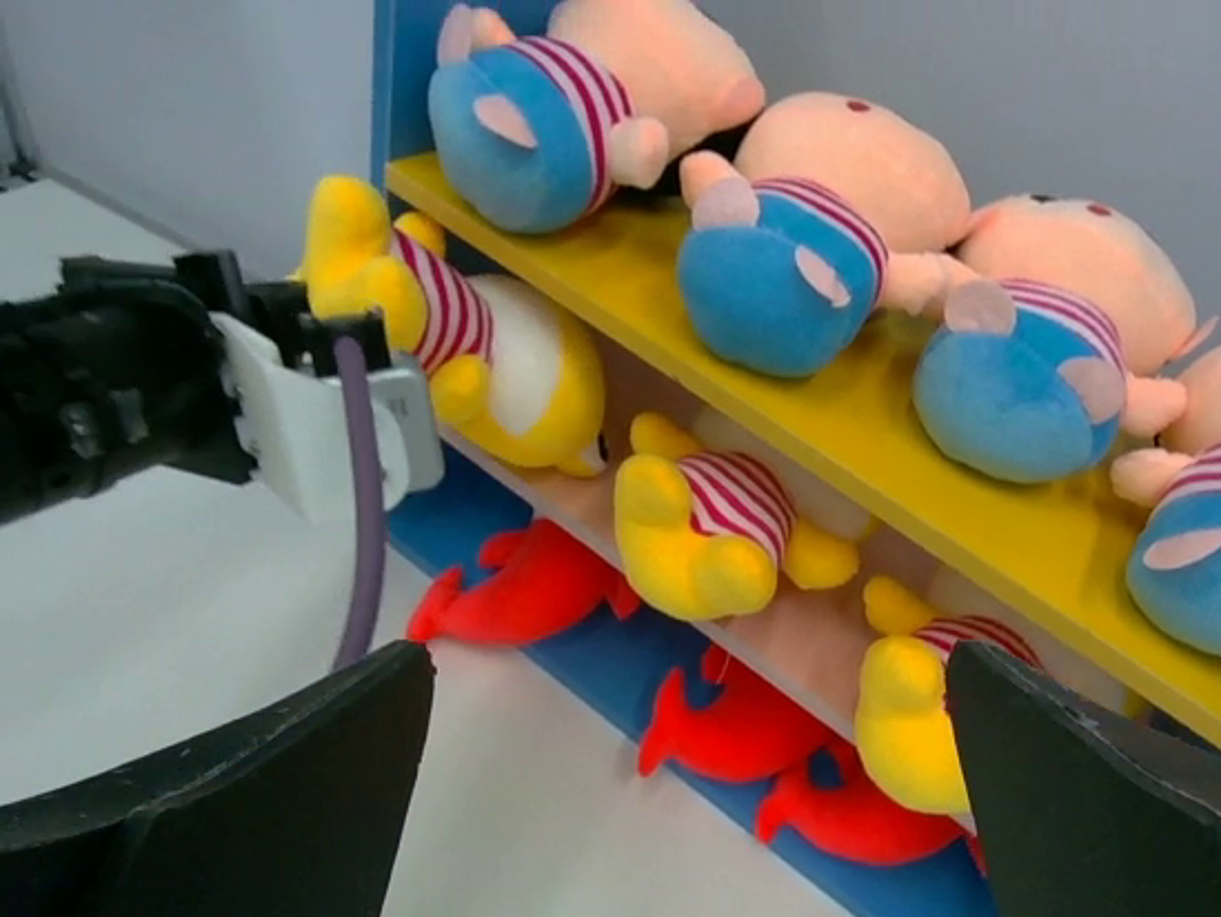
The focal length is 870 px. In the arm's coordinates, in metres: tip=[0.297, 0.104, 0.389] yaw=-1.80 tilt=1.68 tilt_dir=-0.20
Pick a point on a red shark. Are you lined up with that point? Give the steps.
Red shark: at (549, 582)
Where the gripper would land if lowered vertically: below the image
Offset right in the image ~ -0.009 m
Offset up in the image ~ 0.290 m
Image right, in the arm's axes = (cos(yaw), sin(yaw)) = (cos(-1.80), sin(-1.80)) = (-0.227, -0.974)
Image up, in the arm's axes = (-sin(yaw), cos(yaw)) = (0.974, -0.227)
Move = offset right * image right + offset up * image up = -0.009 * (-0.227, -0.974) + 0.290 * (0.974, -0.227) = (0.285, -0.057) m
Target = tip + move = (0.297, 0.104) + (0.285, -0.057) = (0.582, 0.047) m
Distance to move = sqrt(0.285**2 + (-0.057)**2) = 0.291 m
Lined up (within 0.02 m)? 0.291 >= 0.02, so no
